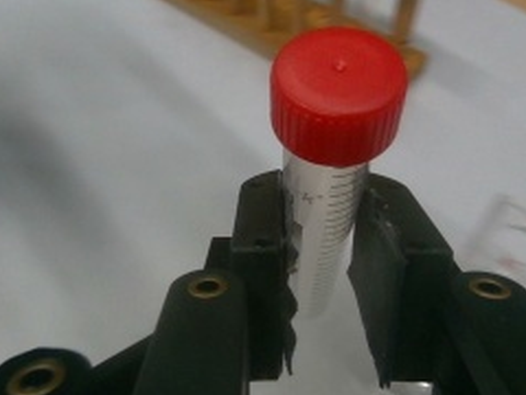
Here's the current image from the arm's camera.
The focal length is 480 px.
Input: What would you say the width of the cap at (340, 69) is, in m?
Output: 0.016 meters
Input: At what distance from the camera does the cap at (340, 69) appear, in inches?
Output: 2.3 inches
